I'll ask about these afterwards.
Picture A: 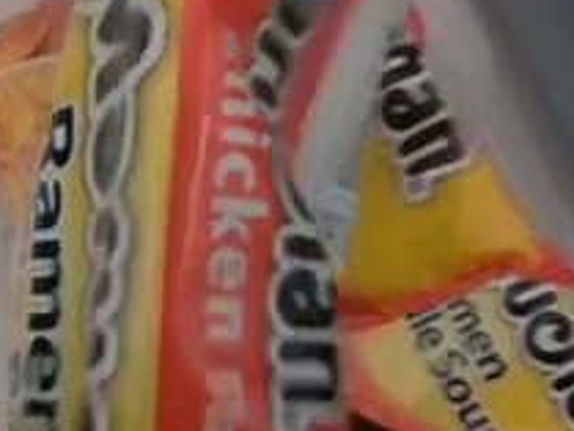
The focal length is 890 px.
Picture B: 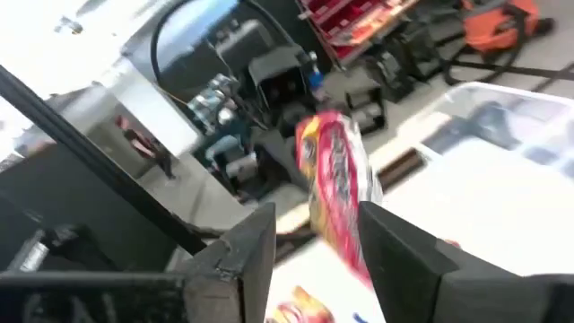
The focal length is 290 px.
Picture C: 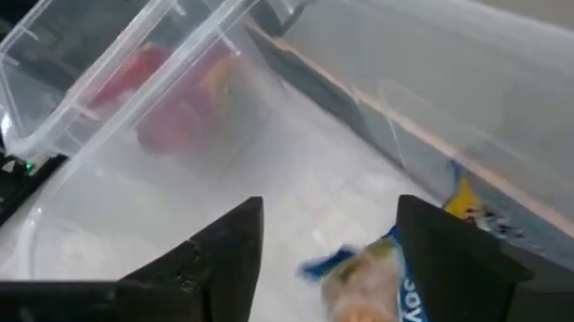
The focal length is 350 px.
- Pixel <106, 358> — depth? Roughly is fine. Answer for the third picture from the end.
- Around 77 millimetres.
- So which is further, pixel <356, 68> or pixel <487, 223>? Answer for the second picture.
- Pixel <356, 68>, it's more distant.
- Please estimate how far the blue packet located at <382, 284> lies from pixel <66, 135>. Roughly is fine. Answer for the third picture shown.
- I get 204 millimetres.
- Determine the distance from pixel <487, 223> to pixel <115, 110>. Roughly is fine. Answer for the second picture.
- Somewhere around 5234 millimetres.
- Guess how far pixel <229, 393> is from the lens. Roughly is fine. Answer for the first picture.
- 74 millimetres from the camera.
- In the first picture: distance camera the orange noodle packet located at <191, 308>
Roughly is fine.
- The depth is 75 millimetres.
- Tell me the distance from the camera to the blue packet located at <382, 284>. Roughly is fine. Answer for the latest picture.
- It's about 195 millimetres away.
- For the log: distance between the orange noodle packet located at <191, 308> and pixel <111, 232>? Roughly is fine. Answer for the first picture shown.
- The distance is about 12 millimetres.
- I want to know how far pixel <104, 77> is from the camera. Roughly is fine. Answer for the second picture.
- It's 4547 millimetres away.
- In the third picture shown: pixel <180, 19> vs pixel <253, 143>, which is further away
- I think pixel <253, 143>.
